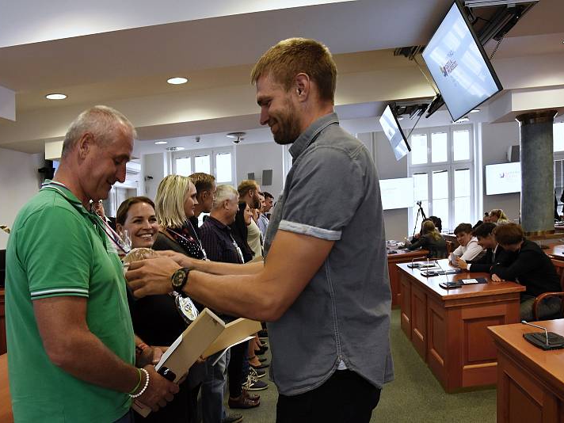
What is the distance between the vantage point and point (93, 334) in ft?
3.86

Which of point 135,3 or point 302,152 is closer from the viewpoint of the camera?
point 302,152

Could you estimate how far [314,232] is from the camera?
1.00 m

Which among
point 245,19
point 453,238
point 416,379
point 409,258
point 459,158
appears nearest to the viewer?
point 245,19

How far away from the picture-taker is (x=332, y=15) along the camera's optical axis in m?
3.15

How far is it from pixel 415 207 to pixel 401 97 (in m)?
7.06

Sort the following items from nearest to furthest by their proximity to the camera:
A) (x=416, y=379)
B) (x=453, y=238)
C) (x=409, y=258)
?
(x=416, y=379)
(x=409, y=258)
(x=453, y=238)

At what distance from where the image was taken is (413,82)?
5970 mm

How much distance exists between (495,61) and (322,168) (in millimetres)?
5483

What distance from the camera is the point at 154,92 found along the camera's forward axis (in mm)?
6264

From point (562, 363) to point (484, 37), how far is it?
276 centimetres

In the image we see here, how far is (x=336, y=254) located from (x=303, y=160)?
0.24 m

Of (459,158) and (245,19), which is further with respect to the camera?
(459,158)

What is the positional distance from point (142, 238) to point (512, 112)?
5101 millimetres

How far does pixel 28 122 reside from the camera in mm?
6639

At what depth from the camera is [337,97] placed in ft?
19.5

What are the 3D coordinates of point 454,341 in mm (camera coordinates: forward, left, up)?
(3480, -1332, -1001)

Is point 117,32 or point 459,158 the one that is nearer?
point 117,32

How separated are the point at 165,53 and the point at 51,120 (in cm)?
373

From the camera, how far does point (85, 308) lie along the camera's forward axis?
1.15 m

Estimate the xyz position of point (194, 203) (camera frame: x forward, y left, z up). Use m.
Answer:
(2.97, 0.57, 0.05)

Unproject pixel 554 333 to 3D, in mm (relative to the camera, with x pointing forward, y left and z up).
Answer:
(2112, -1284, -577)

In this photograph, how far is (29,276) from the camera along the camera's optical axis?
3.63 feet
